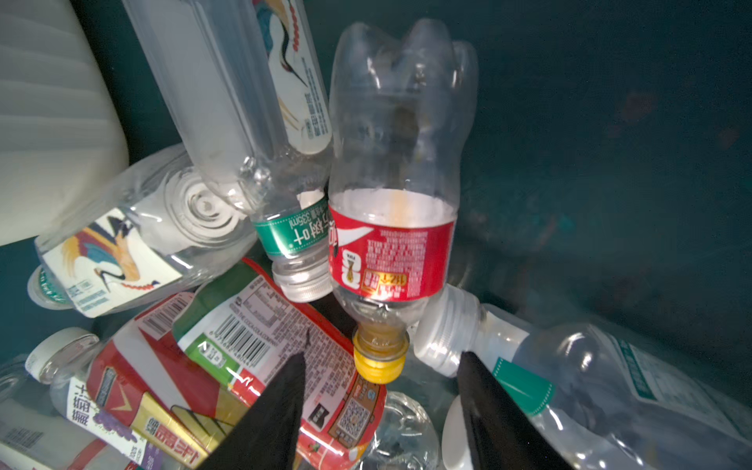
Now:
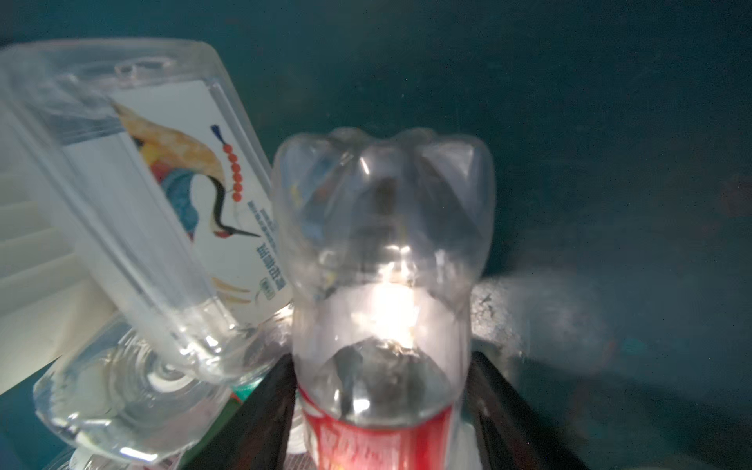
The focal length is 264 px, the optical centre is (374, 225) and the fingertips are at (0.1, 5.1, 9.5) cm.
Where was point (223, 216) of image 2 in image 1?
[287, 56]
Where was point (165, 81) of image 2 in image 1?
out of view
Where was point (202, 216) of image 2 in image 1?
[275, 46]
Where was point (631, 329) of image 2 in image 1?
[563, 212]
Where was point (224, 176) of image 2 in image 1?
[289, 27]
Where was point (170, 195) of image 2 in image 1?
[259, 18]
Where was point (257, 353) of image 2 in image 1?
[296, 182]
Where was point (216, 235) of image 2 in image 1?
[282, 66]
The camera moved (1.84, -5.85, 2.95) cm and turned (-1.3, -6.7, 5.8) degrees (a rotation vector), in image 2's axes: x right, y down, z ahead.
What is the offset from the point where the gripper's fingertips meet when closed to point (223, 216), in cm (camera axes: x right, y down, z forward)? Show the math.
Same point in image 1: (287, 56)
Lens distortion: small, but non-square pixels can throw off triangulation
Depth by eye ≈ 8.8 cm
Right of the camera = (x - centre x) * depth / focal length = (223 - 374) * 8.8 / 264 = -5.0 cm
Down from the camera = (y - centre y) * depth / focal length = (216 - 225) * 8.8 / 264 = -0.3 cm
From the fingertips = (right, down, depth) - fingertips = (-5.0, -0.3, 8.8) - (0.1, 5.1, 9.5) = (-5.1, -5.4, -0.7) cm
Would closing now pinch that exact spot? no
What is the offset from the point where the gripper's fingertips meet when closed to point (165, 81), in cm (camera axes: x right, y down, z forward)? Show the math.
Same point in image 1: out of view, so can't triangulate
Depth by eye ≈ 7.9 cm
Right of the camera ≈ -6.3 cm
Down from the camera ≈ -4.0 cm
From the fingertips = (right, down, depth) - fingertips = (-6.3, -4.0, 7.9) - (0.1, 5.1, 9.5) = (-6.4, -9.1, -1.6) cm
Would closing now pinch that exact spot? no
